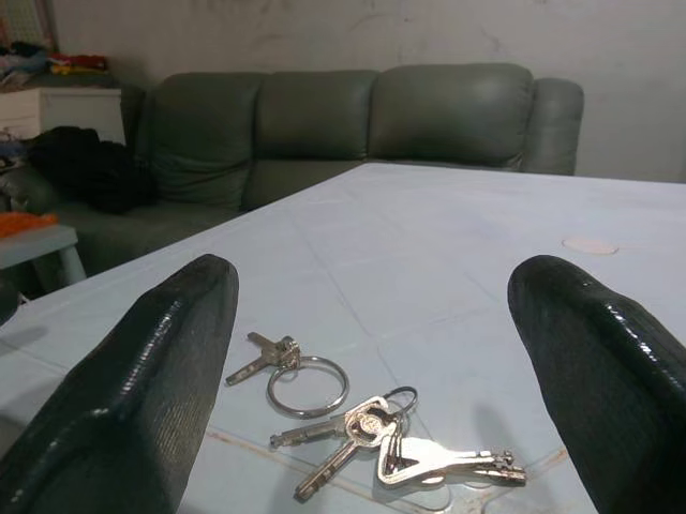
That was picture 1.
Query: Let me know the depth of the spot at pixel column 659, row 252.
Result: approximately 41.2 cm
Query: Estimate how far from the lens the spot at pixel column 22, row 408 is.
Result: approximately 21.3 cm
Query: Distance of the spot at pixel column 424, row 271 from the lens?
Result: approximately 37.2 cm
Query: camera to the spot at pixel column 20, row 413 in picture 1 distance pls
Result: approximately 20.9 cm
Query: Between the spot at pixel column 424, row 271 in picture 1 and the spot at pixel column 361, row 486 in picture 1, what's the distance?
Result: approximately 22.4 cm
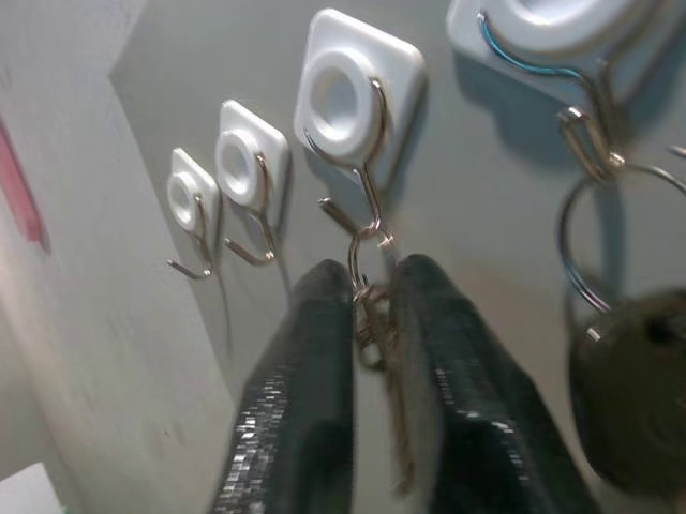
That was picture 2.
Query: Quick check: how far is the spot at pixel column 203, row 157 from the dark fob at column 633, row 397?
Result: approximately 17.6 cm
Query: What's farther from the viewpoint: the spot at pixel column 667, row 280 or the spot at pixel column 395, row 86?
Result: the spot at pixel column 395, row 86
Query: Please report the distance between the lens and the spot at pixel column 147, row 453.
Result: approximately 49.2 cm
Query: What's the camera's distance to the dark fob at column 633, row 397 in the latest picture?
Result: approximately 7.3 cm
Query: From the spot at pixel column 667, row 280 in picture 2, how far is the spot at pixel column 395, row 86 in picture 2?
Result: approximately 6.9 cm
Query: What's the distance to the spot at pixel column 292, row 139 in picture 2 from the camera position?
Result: approximately 14.5 cm
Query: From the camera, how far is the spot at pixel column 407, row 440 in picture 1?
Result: approximately 19.0 cm
